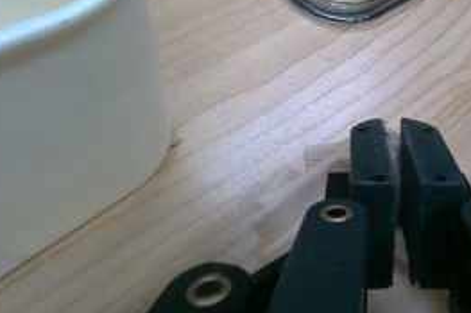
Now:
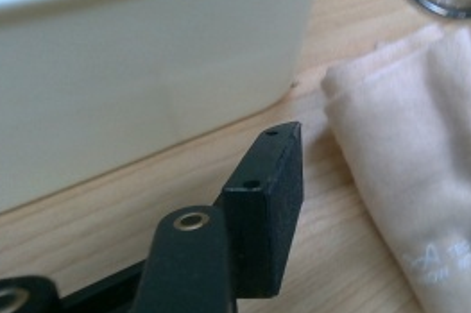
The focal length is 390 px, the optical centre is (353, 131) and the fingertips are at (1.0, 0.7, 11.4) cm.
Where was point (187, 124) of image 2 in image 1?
[22, 245]
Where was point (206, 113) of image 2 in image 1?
[53, 221]
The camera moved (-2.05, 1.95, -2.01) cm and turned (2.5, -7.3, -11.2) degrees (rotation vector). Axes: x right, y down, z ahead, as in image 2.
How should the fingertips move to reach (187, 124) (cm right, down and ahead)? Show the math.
In image 1: (22, 245)
Lens distortion: small
Without the rotation = (22, 245) rotated by (-2.5, 7.3, 11.2) degrees = (81, 195)
Parallax in x = 81 − 187 = -106 px
Pixels from centre = 81 − 353 = -272 px
Depth = (focal length × move right − pixels from centre × move ahead) ÷ parallax = (390 × (-2.05) − (-272) × (-2.01)) ÷ (-106) = (-799.5 − 546.72) ÷ (-106) = -1346.22 ÷ (-106) = 12.7 cm
Right of the camera = (x − centre x) × depth ÷ focal length = (187 − 353) × 12.7 ÷ 390 = -5.4 cm
Down from the camera = (y − centre y) × depth ÷ focal length = (124 − 131) × 12.7 ÷ 390 = -0.2 cm
Offset = (right, down, depth) − fingertips = (-5.4, -0.2, 12.7) − (1.0, 0.7, 11.4) = (-6.4, -0.9, 1.3) cm
Is that point where the fingertips would close? no
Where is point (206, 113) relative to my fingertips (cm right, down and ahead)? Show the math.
In image 1: (53, 221)
Lens distortion: small
Without the rotation = (53, 221) rotated by (-2.5, 7.3, 11.2) degrees = (111, 180)
Parallax in x = 111 − 206 = -95 px
Pixels from centre = 111 − 353 = -242 px
Depth = (focal length × move right − pixels from centre × move ahead) ÷ parallax = (390 × (-2.05) − (-242) × (-2.01)) ÷ (-95) = (-799.5 − 486.42) ÷ (-95) = -1285.92 ÷ (-95) = 13.5 cm
Right of the camera = (x − centre x) × depth ÷ focal length = (206 − 353) × 13.5 ÷ 390 = -5.1 cm
Down from the camera = (y − centre y) × depth ÷ focal length = (113 − 131) × 13.5 ÷ 390 = -0.6 cm
Offset = (right, down, depth) − fingertips = (-5.1, -0.6, 13.5) − (1.0, 0.7, 11.4) = (-6.1, -1.3, 2.1) cm
Is that point where the fingertips would close? no
